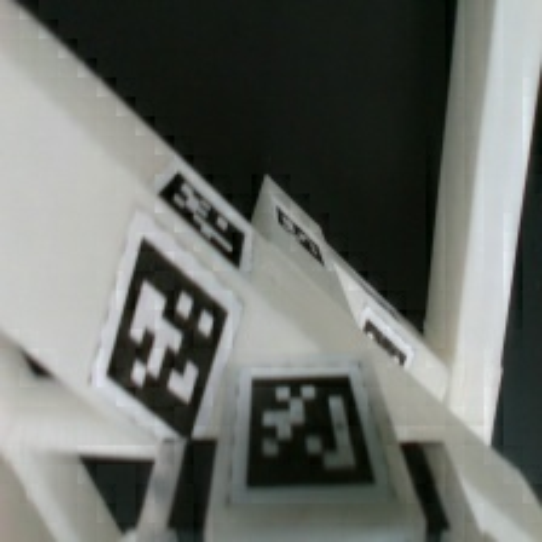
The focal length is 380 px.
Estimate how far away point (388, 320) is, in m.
0.16
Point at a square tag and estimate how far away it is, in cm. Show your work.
Position in the image: (168, 335)
Endpoints: (109, 314), (231, 348)
Size in the image = sqrt((231 - 109)^2 + (348 - 314)^2) = 127 px
Real size: about 2.6 cm
Distance = focal length * real size / size in the image = 380 * 2.6 / 127 = 7.8 cm
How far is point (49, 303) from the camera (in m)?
0.08
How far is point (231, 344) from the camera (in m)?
0.08
